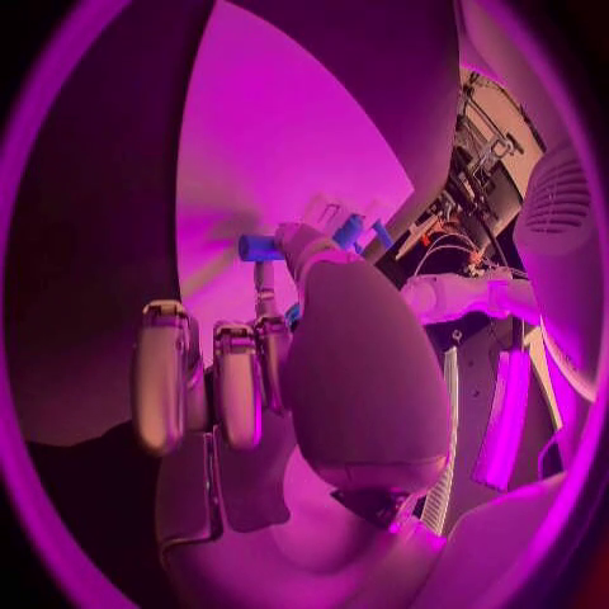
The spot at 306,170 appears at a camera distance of 11.0 cm.
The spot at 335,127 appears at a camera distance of 9.1 cm.
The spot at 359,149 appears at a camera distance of 11.9 cm.
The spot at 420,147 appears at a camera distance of 16.3 cm.
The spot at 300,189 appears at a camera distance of 12.2 cm.
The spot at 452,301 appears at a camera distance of 36.0 cm.
